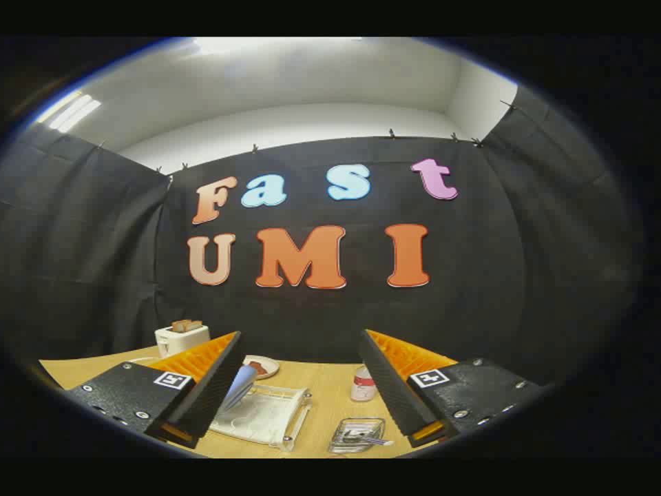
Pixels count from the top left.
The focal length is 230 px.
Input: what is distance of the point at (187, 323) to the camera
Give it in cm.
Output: It's 60.5 cm away.
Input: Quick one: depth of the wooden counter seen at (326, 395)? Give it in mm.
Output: It's about 479 mm away.
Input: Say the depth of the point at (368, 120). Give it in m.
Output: 1.197 m from the camera.
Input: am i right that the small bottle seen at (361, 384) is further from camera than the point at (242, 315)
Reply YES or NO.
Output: NO
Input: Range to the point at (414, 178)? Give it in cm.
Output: I'd say 81.5 cm.
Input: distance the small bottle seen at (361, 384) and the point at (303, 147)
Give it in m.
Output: It comes to 1.020 m.
